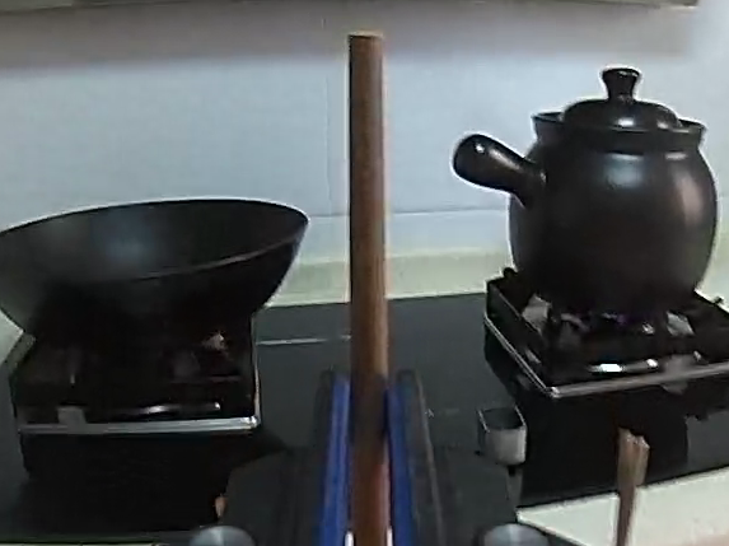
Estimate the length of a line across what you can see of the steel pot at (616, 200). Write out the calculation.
Physical span ≈ 20.4 cm
Edge pixels: (561, 113), (655, 310)
Span in pixels = √((655 - 561)² + (310 - 113)²) = 218 px
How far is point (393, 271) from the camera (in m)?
1.00
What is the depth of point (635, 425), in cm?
61.5
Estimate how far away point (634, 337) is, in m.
0.69
